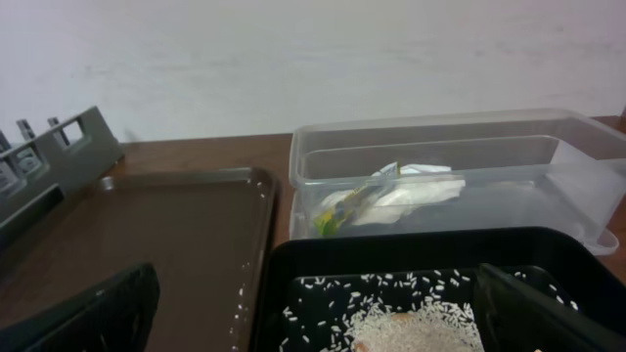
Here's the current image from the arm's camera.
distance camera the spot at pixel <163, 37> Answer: 537 mm.
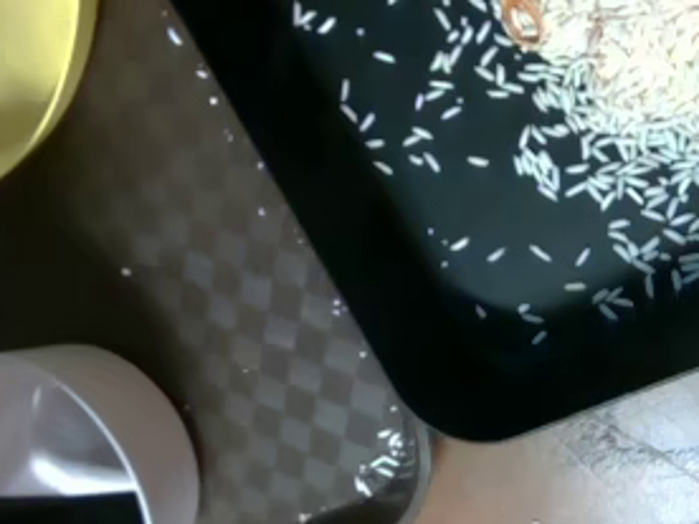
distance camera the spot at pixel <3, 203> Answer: 338 mm.
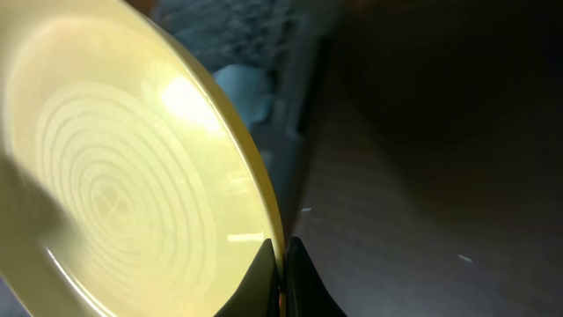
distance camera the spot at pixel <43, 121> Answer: 145 mm.
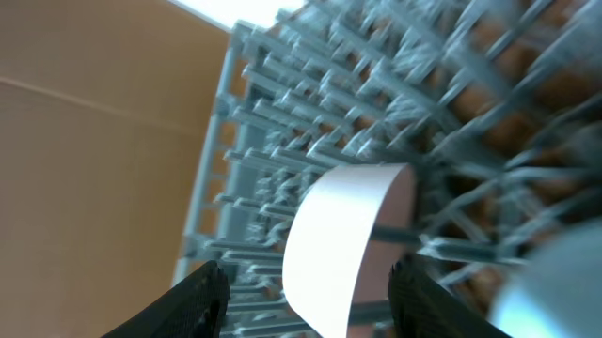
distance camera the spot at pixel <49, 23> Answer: 443 mm.
